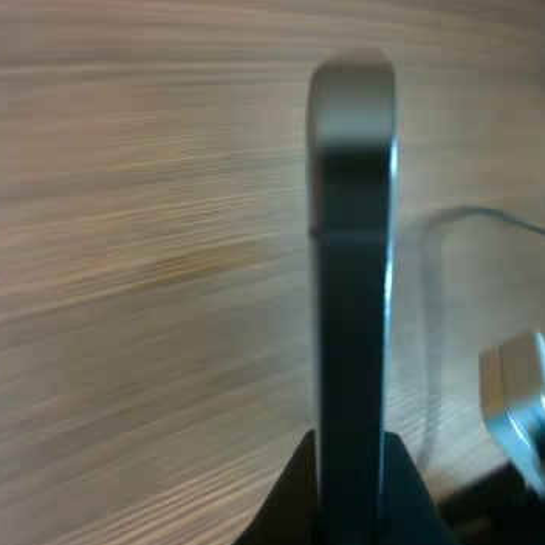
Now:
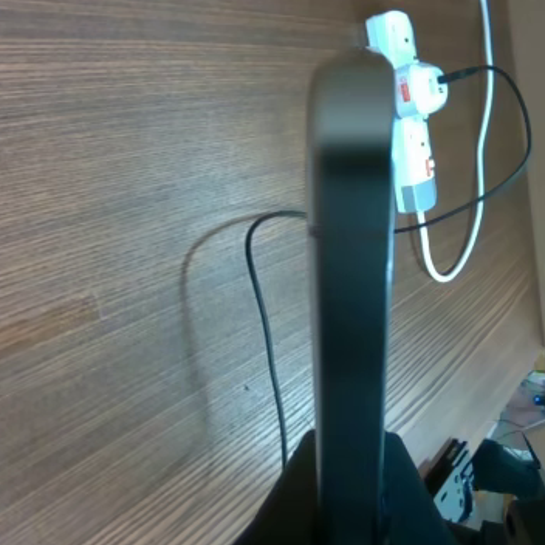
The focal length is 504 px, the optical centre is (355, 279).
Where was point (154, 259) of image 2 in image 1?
hidden
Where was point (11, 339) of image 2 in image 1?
[209, 262]
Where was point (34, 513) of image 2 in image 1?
[200, 422]
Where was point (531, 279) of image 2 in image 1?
out of view
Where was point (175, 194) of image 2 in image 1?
hidden
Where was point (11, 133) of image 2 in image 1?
[242, 73]
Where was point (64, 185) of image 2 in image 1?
[275, 128]
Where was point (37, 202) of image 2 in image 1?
[251, 140]
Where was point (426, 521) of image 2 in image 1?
on the gripper
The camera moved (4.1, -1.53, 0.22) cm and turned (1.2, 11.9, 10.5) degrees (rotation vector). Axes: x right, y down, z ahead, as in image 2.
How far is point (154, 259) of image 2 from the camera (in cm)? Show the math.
Same point in image 1: hidden, so can't triangulate
Depth by eye ~ 32.9 cm
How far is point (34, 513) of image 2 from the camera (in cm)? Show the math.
Same point in image 1: (200, 422)
Lens distortion: small
With the camera's turn undone = (200, 422) rotated by (-1.2, -11.9, -10.5) degrees = (109, 485)
Parallax in x = 109 - 34 = 75 px
Pixels from centre = 109 - 355 = -246 px
Depth = (focal length * move right - pixels from centre * move ahead) / parallax = (504 * 4.1 - (-246) * 0.22) / 75 = (2066.4 - (-54.12)) / 75 = 2120.52 / 75 = 28.3 cm
